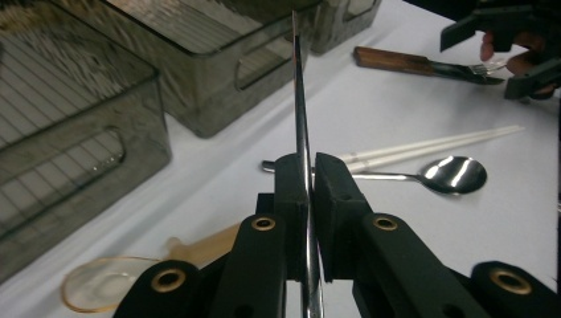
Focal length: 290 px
The point at (x=498, y=134) has a depth from the camera of 30 cm.
The photo places the point at (x=0, y=123) at a depth of 21 cm.
The camera's distance to the point at (x=515, y=137) comes out to 30 cm.
Measured from the camera, the point at (x=405, y=174) is 25 cm away.
For the point at (x=389, y=207) versus the point at (x=27, y=157), closer to the camera is the point at (x=27, y=157).
